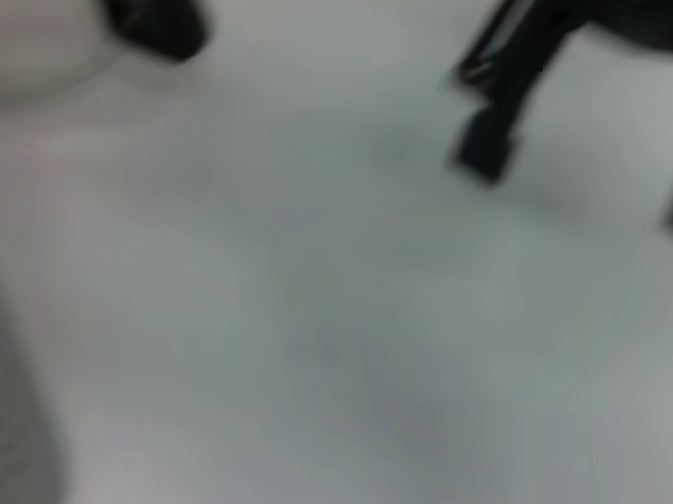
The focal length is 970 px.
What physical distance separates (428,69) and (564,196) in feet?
0.282

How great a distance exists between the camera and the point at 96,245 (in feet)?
1.164

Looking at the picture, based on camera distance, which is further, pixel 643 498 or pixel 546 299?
pixel 546 299

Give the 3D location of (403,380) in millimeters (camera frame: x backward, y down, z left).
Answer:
(-323, 43, -22)

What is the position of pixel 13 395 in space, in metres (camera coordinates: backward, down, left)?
(-0.242, 0.036, 0.081)

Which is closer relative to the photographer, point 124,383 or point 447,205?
point 124,383

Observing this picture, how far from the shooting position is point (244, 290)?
0.345m

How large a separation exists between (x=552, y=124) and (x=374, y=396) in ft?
0.497

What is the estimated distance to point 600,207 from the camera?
37.6 cm

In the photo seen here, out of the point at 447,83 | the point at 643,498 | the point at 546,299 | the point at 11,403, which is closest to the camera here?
the point at 11,403

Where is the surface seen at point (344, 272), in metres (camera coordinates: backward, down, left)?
(-0.351, 0.008, -0.003)

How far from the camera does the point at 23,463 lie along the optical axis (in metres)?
0.253

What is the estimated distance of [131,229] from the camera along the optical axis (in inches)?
14.18

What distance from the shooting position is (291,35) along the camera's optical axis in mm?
431

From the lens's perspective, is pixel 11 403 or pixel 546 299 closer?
pixel 11 403

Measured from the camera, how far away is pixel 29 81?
399 mm

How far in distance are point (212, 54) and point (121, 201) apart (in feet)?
0.291

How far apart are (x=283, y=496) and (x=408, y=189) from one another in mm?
137

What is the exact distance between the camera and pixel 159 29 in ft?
1.223

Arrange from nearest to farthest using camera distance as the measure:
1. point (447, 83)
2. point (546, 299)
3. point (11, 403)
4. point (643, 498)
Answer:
point (11, 403), point (643, 498), point (546, 299), point (447, 83)

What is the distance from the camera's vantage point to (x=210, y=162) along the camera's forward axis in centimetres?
38.2

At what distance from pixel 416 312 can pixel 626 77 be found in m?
0.158

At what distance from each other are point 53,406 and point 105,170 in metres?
0.104
